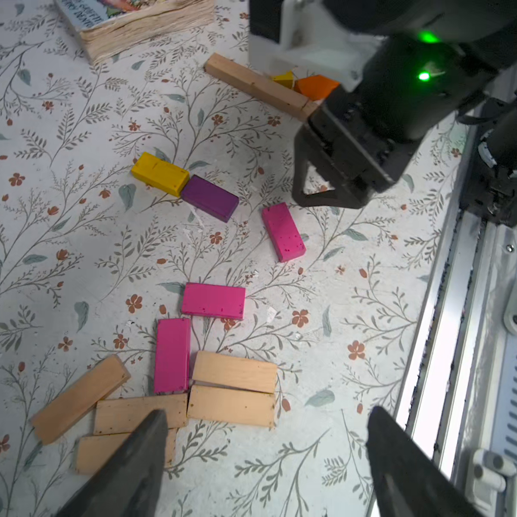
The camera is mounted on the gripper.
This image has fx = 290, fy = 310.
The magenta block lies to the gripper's left.
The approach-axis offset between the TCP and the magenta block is 13.2 cm.
